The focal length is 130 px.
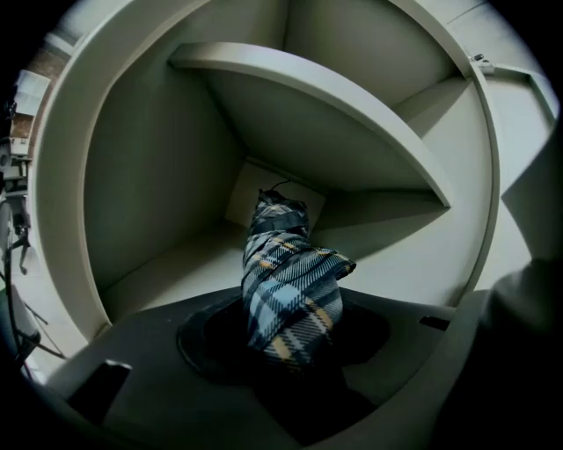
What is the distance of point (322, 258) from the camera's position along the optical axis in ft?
0.263

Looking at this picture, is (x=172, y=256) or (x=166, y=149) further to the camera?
(x=172, y=256)

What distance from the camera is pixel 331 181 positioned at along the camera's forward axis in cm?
27.2

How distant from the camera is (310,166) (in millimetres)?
232

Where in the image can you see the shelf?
(308, 97)

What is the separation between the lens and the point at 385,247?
161 millimetres

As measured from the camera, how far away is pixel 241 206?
41.1 centimetres

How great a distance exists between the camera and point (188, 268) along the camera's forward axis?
156 mm

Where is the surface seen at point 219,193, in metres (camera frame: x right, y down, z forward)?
(-0.144, -0.069, 0.286)

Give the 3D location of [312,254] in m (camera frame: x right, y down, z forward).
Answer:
(0.020, 0.020, 0.085)

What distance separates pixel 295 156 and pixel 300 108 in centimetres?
13.3

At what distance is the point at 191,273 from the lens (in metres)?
0.150

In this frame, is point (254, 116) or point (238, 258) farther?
point (238, 258)

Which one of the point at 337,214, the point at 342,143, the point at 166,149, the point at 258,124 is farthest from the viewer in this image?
the point at 337,214

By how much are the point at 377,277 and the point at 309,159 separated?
20.5cm

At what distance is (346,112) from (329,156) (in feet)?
0.311

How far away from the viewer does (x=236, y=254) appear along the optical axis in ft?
0.846

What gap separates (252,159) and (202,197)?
21.6cm

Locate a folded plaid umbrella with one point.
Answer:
(288, 286)
